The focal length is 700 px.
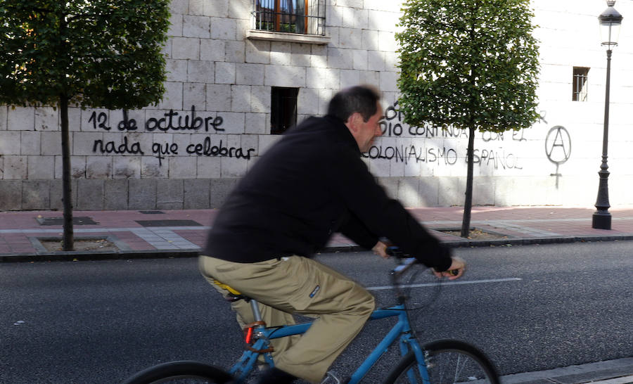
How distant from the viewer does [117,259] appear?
10062 mm

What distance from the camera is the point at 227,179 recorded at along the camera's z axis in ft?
53.7

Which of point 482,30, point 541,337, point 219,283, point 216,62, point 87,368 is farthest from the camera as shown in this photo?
point 216,62

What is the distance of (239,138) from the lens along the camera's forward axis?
16500 millimetres

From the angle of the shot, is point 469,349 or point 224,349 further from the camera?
point 224,349

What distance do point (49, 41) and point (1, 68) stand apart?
0.72 m

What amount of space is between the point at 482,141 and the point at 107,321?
14729mm

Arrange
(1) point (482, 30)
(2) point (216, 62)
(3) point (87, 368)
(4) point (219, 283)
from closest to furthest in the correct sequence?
(4) point (219, 283) < (3) point (87, 368) < (1) point (482, 30) < (2) point (216, 62)

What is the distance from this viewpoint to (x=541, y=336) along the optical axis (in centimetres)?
603

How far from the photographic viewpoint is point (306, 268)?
2.83 metres

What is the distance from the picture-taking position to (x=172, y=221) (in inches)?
545

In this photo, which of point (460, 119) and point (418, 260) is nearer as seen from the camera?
point (418, 260)

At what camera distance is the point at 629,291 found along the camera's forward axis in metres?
8.23

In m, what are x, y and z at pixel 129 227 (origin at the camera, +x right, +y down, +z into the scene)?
(-3.43, 0.65, 12.74)

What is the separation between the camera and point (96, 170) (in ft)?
49.9

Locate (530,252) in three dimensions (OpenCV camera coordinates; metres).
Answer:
(3.58, 1.02, 11.65)

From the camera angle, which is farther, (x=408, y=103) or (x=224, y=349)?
(x=408, y=103)

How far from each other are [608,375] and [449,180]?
46.4 ft

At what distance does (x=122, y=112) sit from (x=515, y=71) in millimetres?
8352

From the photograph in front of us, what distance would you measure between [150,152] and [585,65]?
13.0m

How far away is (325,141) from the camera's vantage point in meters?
2.77

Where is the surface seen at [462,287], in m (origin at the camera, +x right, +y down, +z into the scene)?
(1.71, 1.12, 8.18)

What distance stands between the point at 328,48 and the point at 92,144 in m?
6.10
